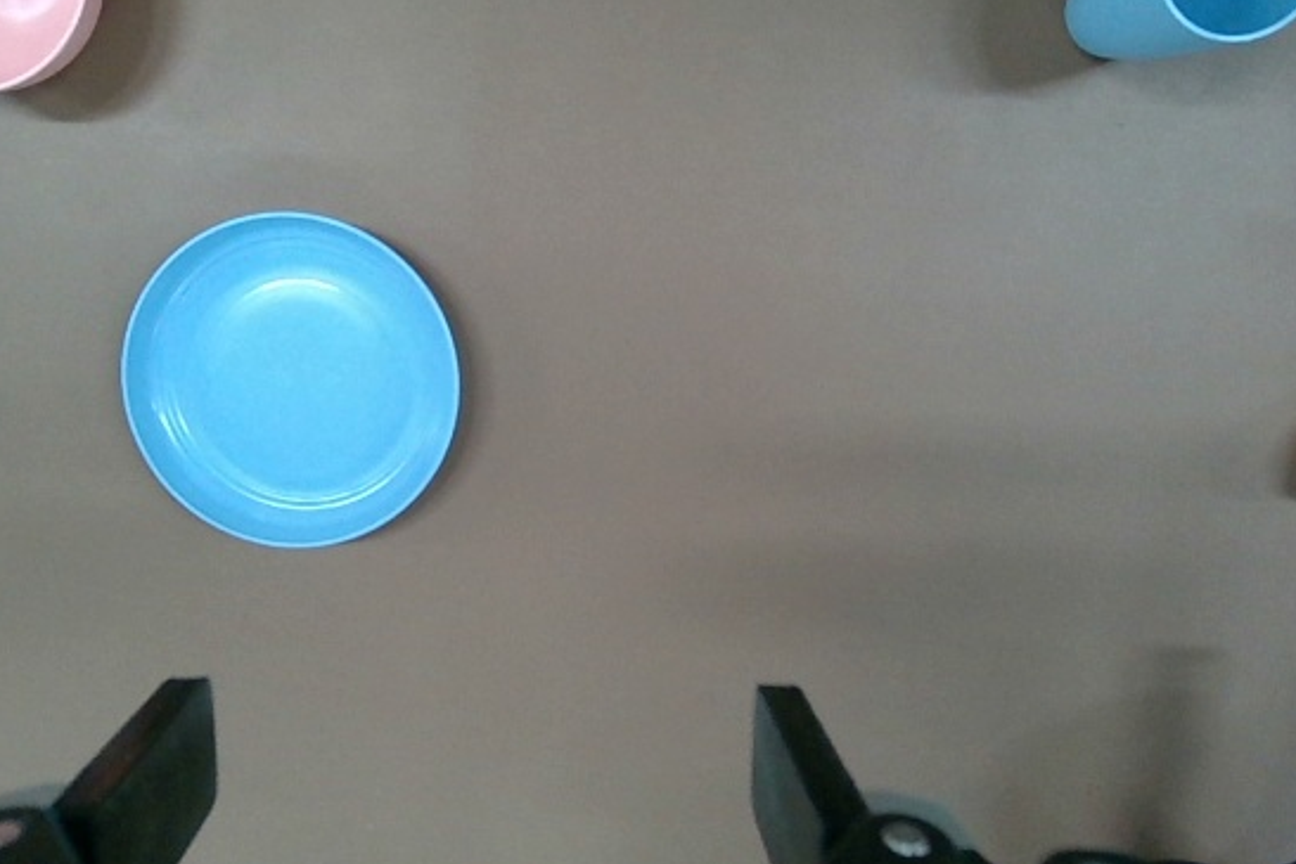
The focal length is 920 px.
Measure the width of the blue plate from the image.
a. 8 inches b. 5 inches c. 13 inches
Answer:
a. 8 inches
